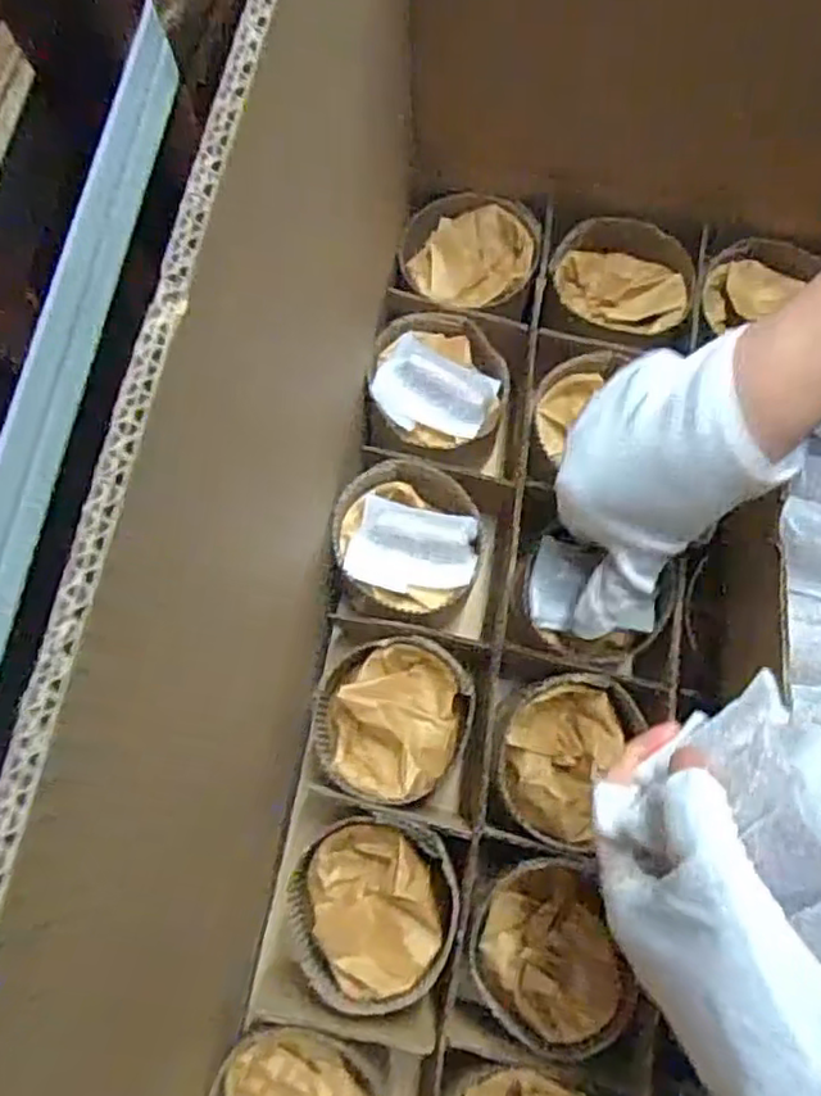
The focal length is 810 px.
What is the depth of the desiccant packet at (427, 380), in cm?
48.1
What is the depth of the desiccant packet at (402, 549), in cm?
45.3
